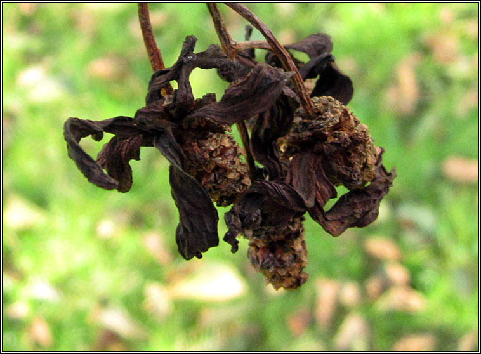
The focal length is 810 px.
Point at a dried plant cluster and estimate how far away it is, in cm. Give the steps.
Position in the image: (275, 145)
Edges: (69, 120), (394, 176)
Size in pixels = √((394 − 69)² + (176 − 120)²) = 330 px
Actual size ≈ 5.9 cm
Depth = focal length × actual size / size in pixels = 810 × 5.9 / 330 = 14.5 cm
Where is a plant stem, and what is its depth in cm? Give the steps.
Position in the image: (151, 41)
Edges: (139, 2), (167, 93)
Size in pixels = √((167 − 139)² + (93 − 2)²) = 95 px
Actual size ≈ 1.7 cm
Depth = focal length × actual size / size in pixels = 810 × 1.7 / 95 = 14.5 cm
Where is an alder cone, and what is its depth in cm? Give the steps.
Position in the image: (337, 143)
Edges: (301, 110), (371, 180)
Size in pixels = √((371 − 301)² + (180 − 110)²) = 99 px
Actual size ≈ 1.8 cm
Depth = focal length × actual size / size in pixels = 810 × 1.8 / 99 = 14.7 cm
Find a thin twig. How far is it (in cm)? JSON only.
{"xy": [252, 45], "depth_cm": 14.8}
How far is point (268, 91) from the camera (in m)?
0.136
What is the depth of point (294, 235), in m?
0.151
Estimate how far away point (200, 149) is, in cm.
14.4
